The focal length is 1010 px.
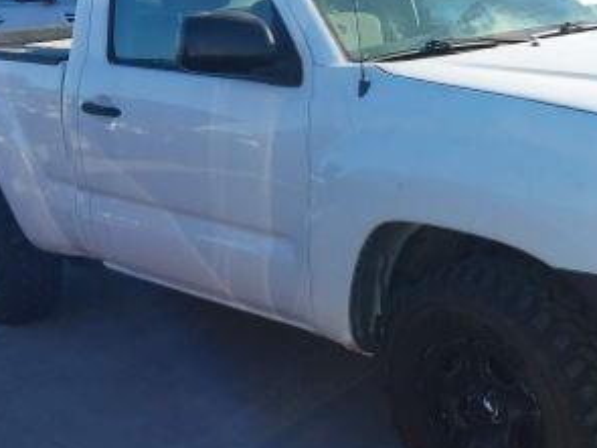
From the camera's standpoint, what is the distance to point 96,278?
5.82 metres

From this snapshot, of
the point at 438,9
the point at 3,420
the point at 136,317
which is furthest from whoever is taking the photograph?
the point at 136,317

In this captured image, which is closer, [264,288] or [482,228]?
[482,228]

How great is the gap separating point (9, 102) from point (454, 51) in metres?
2.20

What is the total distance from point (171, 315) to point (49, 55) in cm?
138

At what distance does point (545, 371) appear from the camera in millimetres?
2533

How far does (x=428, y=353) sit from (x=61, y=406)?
6.01ft

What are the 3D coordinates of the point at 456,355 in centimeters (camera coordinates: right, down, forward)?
(46, 38, 290)

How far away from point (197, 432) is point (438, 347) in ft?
4.12

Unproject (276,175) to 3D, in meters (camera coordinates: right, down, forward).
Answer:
(-0.07, -0.16, 3.28)

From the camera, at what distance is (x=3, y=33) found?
625 cm

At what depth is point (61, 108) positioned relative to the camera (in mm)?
4226

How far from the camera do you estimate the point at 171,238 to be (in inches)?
151

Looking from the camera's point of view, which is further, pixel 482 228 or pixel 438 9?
pixel 438 9

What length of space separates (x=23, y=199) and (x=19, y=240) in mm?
341

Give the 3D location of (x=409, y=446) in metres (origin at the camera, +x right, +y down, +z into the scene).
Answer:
(0.34, 0.67, 3.06)

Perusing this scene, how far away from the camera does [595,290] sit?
2426mm

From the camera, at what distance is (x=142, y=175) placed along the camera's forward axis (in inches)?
152

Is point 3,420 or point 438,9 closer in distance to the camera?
point 438,9

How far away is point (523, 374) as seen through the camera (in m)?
2.64

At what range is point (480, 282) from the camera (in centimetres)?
269

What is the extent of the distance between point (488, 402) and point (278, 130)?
108cm

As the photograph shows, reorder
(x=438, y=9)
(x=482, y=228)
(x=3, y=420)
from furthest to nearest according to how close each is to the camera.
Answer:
(x=3, y=420), (x=438, y=9), (x=482, y=228)
